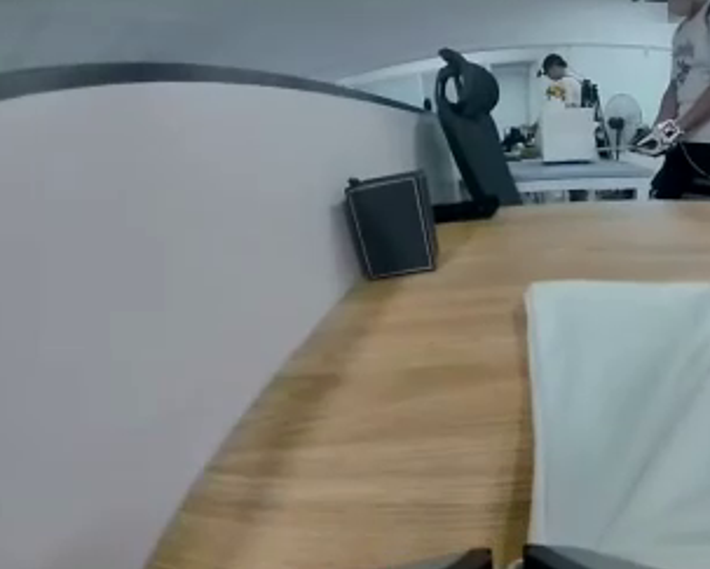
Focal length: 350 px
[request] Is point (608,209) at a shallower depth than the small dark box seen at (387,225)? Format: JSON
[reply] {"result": false}
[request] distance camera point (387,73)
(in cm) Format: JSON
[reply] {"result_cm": 532.8}
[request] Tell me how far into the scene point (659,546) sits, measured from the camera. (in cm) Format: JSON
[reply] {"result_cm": 7.4}
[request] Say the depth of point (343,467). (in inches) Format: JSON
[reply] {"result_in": 7.3}
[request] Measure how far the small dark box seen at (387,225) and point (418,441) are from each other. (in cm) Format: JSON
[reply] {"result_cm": 29.9}
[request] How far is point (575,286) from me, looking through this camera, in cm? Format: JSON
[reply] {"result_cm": 28.4}
